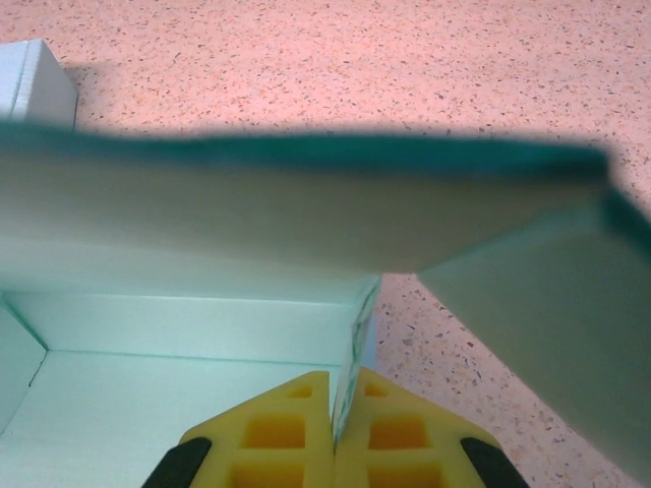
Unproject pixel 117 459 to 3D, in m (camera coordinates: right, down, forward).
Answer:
(-0.086, 0.087, 0.162)

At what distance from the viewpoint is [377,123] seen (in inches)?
9.73

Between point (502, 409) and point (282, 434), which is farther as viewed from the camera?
point (502, 409)

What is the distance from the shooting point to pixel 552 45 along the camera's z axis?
28.1 cm

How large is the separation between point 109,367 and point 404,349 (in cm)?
13.5

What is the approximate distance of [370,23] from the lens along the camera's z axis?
0.30 meters

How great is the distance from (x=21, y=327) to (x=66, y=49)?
233mm

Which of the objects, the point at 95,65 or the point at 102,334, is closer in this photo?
the point at 102,334

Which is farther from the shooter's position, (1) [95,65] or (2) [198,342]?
(1) [95,65]

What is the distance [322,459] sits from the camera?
0.06 m

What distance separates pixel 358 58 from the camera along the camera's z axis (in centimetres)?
28.0

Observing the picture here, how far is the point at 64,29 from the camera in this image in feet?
1.02

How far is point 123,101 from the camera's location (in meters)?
0.27

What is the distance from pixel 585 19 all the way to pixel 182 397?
367 mm

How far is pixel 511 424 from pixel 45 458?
0.19 metres

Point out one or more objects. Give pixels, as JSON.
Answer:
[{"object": "wide lid panel", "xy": [306, 214]}]

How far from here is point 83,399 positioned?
0.17m

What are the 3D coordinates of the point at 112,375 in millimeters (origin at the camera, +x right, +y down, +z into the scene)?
(-98, 58, 180)
